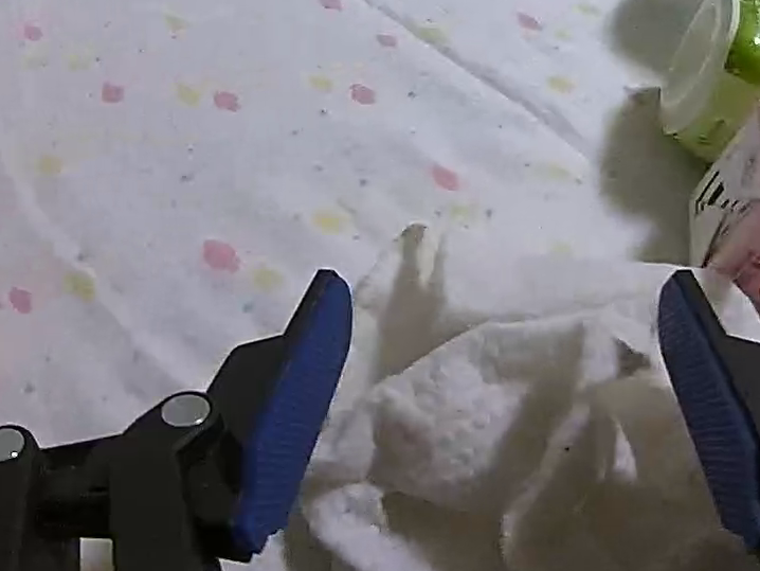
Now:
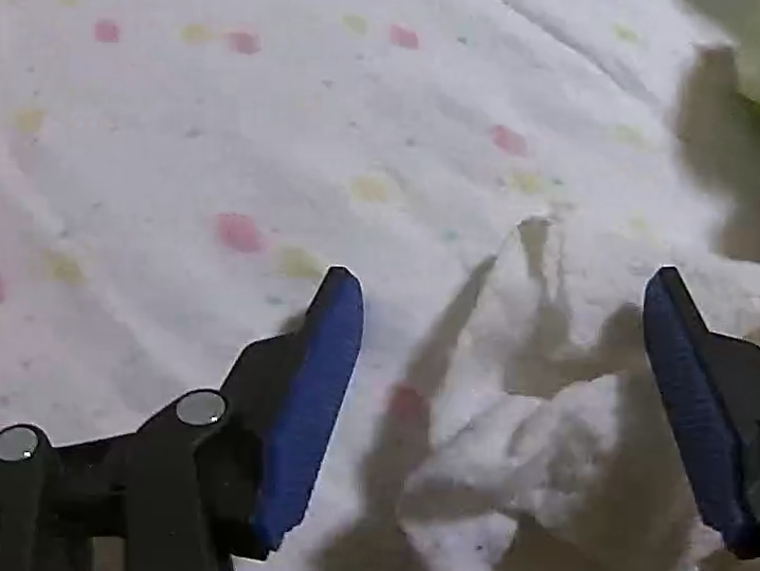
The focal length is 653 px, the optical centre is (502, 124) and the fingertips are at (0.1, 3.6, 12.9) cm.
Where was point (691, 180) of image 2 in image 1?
[614, 209]
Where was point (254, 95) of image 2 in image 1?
[234, 144]
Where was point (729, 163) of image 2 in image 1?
[652, 193]
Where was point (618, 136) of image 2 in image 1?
[547, 173]
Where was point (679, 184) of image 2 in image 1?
[602, 213]
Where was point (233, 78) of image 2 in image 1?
[217, 130]
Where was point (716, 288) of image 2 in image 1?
[622, 299]
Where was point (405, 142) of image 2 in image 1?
[359, 182]
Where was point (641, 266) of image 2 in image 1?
[560, 284]
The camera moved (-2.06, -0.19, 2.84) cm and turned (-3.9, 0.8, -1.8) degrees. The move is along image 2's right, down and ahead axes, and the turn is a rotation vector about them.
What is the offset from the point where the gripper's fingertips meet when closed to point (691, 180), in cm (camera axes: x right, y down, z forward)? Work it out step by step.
Match in image 1: (614, 209)
Lens distortion: small
With the camera's turn undone = (614, 209) rotated by (3.9, -0.8, 1.8) degrees = (602, 167)
Parallax in x = 602 - 691 = -89 px
Pixels from centre = 602 - 502 = 100 px
Depth = (focal length · move right - pixels from centre · move ahead) / parallax = (653 · (-2.06) - 100 · 2.84) / (-89) = (-1345.18 - 284) / (-89) = -1629.18 / (-89) = 18.3 cm
Right of the camera ≈ 5.5 cm
Down from the camera ≈ 1.6 cm
Offset = (right, down, depth) - fingertips = (5.5, 1.6, 18.3) - (0.1, 3.6, 12.9) = (5.4, -2.0, 5.4) cm
Would the fingertips close on that exact spot? no
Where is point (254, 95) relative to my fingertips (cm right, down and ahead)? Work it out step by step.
Match in image 1: (234, 144)
Lens distortion: too large to triangulate
Depth by eye ≈ 15.3 cm
Right of the camera ≈ -6.1 cm
Down from the camera ≈ -0.7 cm
Offset = (right, down, depth) - fingertips = (-6.1, -0.7, 15.3) - (0.1, 3.6, 12.9) = (-6.2, -4.3, 2.4) cm
Would the fingertips close on that exact spot? no
